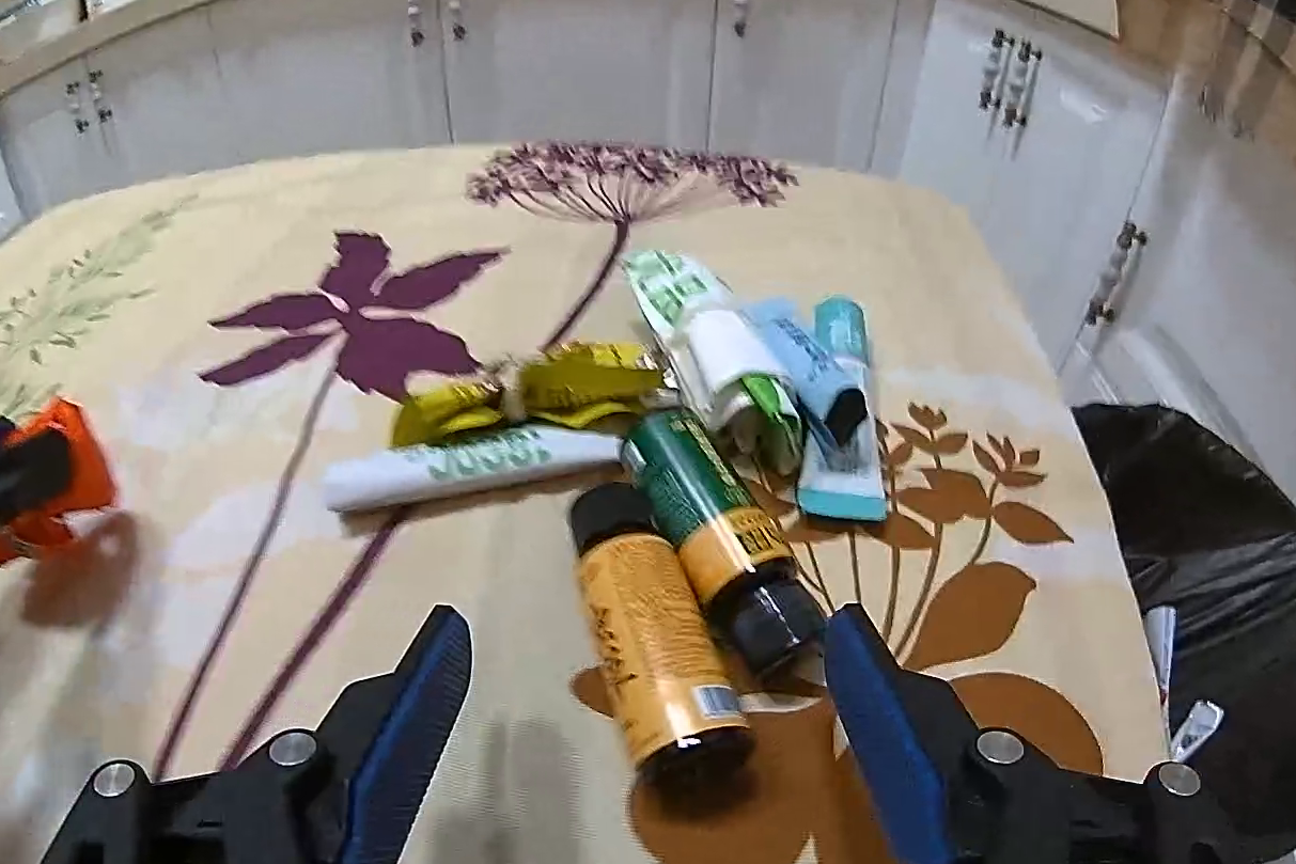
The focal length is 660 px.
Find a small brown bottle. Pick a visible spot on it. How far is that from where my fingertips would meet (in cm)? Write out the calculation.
Where the fingertips would meet: at (656, 632), depth ≈ 12.9 cm
Small brown bottle: at (674, 700), depth ≈ 11.6 cm
Ahead = object depth − fingertip depth = 11.6 − 12.9 = -1.3 cm
Right of the fingertips ≈ 0.3 cm
Down from the fingertips ≈ 0.9 cm
Straight-line distance = √(ahead² + right² + down²) = √((-1.3)² + 0.3² + 0.9²) = 1.6 cm
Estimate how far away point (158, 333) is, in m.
0.232
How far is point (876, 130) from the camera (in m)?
1.003
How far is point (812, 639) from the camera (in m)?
0.131
